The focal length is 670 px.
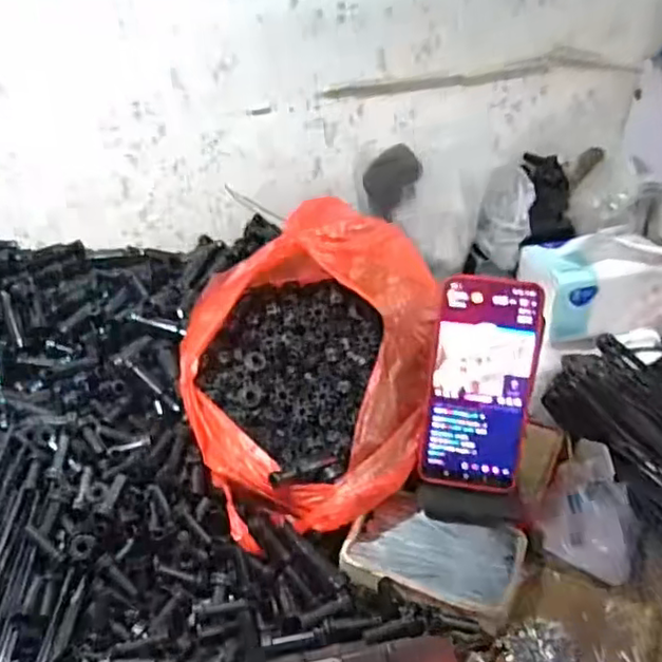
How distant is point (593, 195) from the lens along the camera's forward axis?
0.801 metres

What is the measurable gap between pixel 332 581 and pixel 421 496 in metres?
0.098

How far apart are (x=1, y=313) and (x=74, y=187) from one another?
0.161 meters

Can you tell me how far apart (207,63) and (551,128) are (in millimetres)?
427

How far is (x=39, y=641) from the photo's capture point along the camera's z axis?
451 millimetres

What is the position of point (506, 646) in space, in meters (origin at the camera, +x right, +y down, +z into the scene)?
(0.127, 0.228, 0.473)

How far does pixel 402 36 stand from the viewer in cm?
75.6

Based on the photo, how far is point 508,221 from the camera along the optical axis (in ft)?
2.526

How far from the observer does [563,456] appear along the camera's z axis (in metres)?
0.600

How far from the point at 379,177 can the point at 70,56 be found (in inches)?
13.04

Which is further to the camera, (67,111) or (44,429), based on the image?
(67,111)

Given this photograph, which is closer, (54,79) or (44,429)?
(44,429)

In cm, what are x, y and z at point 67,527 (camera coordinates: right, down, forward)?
(-20.7, 15.4, 50.8)

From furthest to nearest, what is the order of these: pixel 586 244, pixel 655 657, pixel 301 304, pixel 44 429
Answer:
pixel 586 244, pixel 301 304, pixel 44 429, pixel 655 657

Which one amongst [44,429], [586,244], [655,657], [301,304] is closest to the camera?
[655,657]

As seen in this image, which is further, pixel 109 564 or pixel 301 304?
pixel 301 304

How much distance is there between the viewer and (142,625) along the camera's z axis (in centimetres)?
47.3

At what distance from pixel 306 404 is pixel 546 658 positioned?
263mm

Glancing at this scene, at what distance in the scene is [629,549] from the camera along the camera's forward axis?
1.701 feet

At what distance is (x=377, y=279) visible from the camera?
1.856ft

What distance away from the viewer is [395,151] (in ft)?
2.300

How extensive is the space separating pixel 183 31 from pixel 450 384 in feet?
1.481

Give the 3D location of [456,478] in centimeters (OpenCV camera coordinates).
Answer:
(10.0, 11.8, 53.1)
